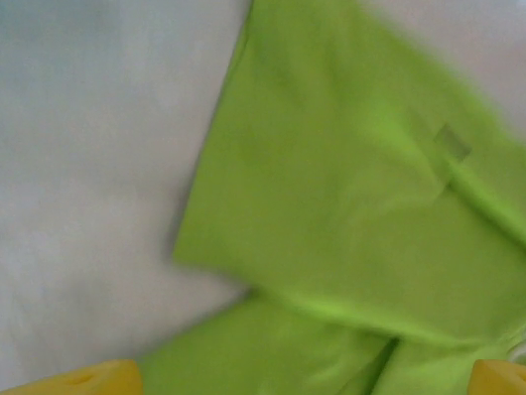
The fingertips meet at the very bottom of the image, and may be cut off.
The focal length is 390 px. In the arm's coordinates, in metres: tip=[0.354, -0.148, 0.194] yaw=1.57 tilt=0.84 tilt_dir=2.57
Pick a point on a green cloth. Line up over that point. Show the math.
Green cloth: pixel (403, 236)
Where the gripper would land: (163, 347)
Error right in the image: about 0.176 m
Error up in the image: about 0.080 m
Image right, in the arm's axes = (cos(yaw), sin(yaw)) = (cos(1.57), sin(1.57)) = (0.001, 1.000)
Image up, in the arm's axes = (-sin(yaw), cos(yaw)) = (-1.000, 0.001)
Move = error right * image right + error up * image up = 0.176 * (0.001, 1.000) + 0.080 * (-1.000, 0.001) = (-0.080, 0.176) m
Goal = tip + move = (0.354, -0.148) + (-0.080, 0.176) = (0.274, 0.028) m
Distance to move = sqrt((-0.080)^2 + 0.176^2) = 0.193 m
Lined up to begin with (within 0.02 m)? 0.193 >= 0.02, so no
